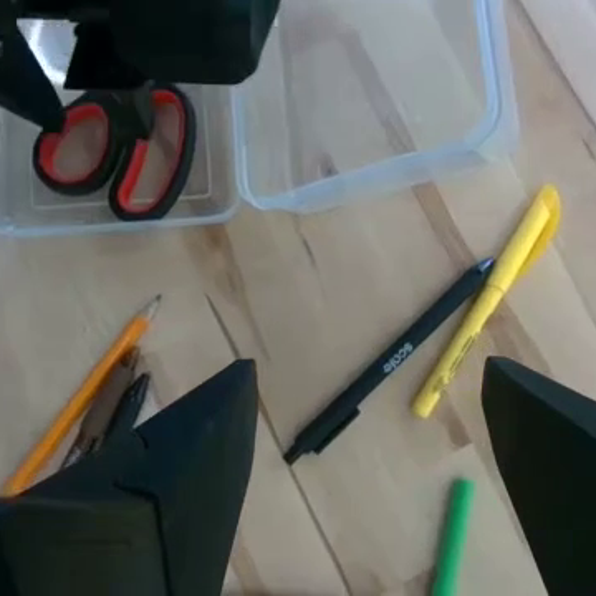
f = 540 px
Measured left/right from the fingertips, the dark pen @ (120,411) sits 11.1 centimeters to the left.
The alignment correction needed for the orange pencil @ (88,398) in the tool frame is 12.6 centimeters to the left and 7.8 centimeters down.
Moving straight along its axis, the tool tip reaches the level of the dark pen @ (120,411) after 12.4 centimeters.
Measured sideways from the fingers, the position of the green pen @ (449,533) is 4.8 centimeters to the right.
Between the box @ (202,196) and the black pen @ (388,368), the closer to the fingers is the black pen.
The left-right offset of the yellow pen @ (492,297) with respect to the end effector is 7.1 centimeters to the right.
The depth at the yellow pen @ (492,297) is 27.3 centimeters.
